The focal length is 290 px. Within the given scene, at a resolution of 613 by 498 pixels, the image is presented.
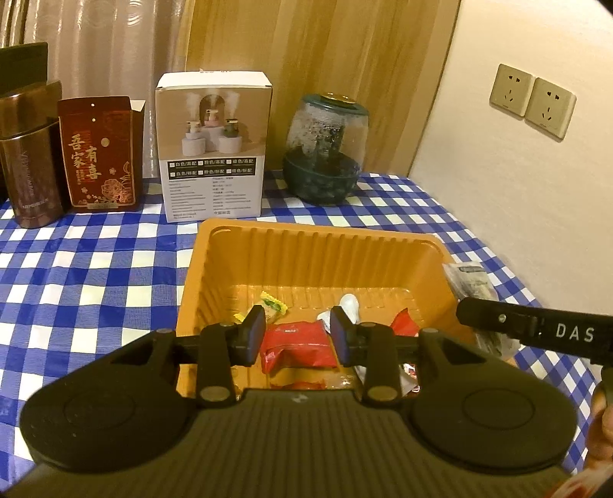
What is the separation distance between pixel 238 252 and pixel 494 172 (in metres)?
0.474

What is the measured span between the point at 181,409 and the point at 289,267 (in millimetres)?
250

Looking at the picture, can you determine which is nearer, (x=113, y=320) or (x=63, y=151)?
(x=113, y=320)

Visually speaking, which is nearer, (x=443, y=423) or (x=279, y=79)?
(x=443, y=423)

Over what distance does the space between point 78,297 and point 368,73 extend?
56.4 centimetres

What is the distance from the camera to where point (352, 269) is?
0.314 m

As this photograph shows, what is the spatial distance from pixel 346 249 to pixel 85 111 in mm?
357

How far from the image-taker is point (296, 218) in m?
0.414

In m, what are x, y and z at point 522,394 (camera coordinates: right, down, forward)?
(0.055, 0.037, 0.046)

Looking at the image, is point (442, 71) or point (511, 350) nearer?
point (511, 350)

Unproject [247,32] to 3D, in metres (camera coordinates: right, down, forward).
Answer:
(-0.079, -0.320, 0.345)

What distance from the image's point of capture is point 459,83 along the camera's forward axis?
0.462 meters

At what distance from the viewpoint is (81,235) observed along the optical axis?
29.7cm

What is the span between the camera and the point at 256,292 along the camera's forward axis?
295 mm

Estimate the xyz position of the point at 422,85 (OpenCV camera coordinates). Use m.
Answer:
(0.261, -0.334, 0.501)

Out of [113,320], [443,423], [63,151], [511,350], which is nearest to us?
[443,423]

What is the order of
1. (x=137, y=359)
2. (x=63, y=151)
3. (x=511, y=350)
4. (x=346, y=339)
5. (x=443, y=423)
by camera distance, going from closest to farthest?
(x=443, y=423) → (x=137, y=359) → (x=346, y=339) → (x=511, y=350) → (x=63, y=151)

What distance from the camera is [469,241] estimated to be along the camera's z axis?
463 mm

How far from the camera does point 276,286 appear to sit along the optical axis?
0.306 metres

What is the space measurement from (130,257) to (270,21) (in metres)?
0.393

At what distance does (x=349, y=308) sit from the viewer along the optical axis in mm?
255

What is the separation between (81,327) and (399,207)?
20.49 inches

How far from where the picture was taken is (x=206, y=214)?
37.2 centimetres
